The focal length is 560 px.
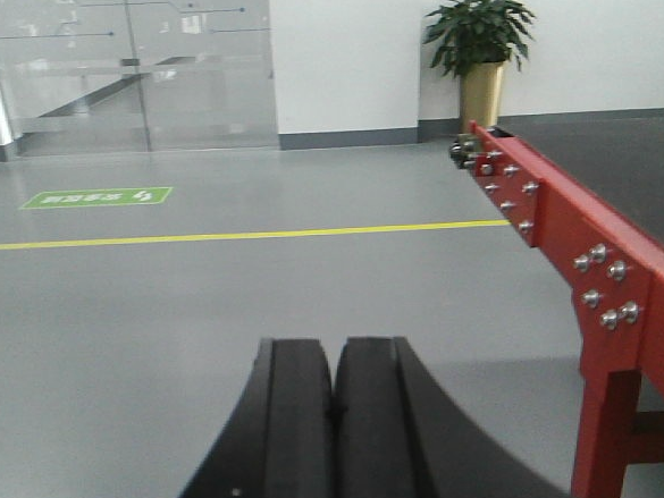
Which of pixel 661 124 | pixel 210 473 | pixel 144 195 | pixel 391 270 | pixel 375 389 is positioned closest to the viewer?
pixel 210 473

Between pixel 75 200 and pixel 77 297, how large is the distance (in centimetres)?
114.9

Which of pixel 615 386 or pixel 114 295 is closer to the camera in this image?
pixel 615 386

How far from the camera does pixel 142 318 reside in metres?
1.90

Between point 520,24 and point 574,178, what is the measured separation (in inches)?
124.82

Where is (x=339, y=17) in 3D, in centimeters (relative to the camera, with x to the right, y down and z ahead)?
(5.0, -144.7, 346.6)

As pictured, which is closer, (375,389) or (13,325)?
(375,389)

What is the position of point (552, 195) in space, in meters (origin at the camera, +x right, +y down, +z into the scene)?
(0.290, -0.070, 0.742)

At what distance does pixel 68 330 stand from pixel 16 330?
0.573 feet

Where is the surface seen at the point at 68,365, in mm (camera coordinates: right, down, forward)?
(-773, 343, 1680)

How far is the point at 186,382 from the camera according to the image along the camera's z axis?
1585 millimetres

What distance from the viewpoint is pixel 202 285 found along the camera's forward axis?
2096 mm

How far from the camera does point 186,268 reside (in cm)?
222.4

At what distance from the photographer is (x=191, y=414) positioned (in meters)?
1.47

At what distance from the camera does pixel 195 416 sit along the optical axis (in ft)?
4.80

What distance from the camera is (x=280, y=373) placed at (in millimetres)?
117

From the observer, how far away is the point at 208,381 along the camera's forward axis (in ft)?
5.21

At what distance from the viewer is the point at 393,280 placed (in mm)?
2072

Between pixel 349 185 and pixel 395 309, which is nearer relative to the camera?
pixel 395 309

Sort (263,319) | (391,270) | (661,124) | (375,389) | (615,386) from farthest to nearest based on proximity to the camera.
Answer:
(391,270) → (263,319) → (661,124) → (615,386) → (375,389)

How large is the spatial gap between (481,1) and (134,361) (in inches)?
116.20

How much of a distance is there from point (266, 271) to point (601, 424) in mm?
1651

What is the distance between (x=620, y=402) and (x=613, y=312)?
10.5 centimetres
